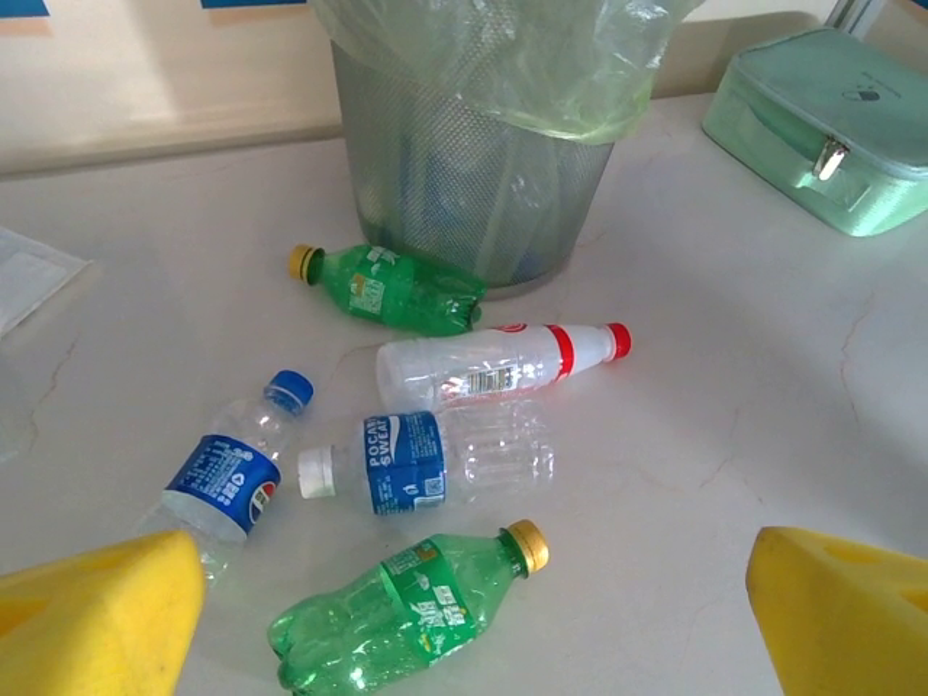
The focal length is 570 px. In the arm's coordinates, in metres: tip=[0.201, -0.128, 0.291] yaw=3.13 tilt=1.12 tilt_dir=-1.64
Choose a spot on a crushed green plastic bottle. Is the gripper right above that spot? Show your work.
Crushed green plastic bottle: at (393, 283)
Going straight down, the gripper lands: below the image
Error right in the image ≈ -0.033 m
Error up in the image ≈ 0.280 m
Image right, in the arm's axes = (cos(yaw), sin(yaw)) = (cos(3.13), sin(3.13)) = (-1.000, 0.012)
Image up, in the arm's axes = (-sin(yaw), cos(yaw)) = (-0.012, -1.000)
Move = error right × image right + error up × image up = -0.033 × (-1.000, 0.012) + 0.280 × (-0.012, -1.000) = (0.030, -0.280) m
New position = tip + move = (0.201, -0.128) + (0.030, -0.280) = (0.231, -0.408) m
Length of the move = √(0.030² + (-0.280)²) = 0.282 m
Lined up (within 0.02 m)? 0.282 ≥ 0.02, so no
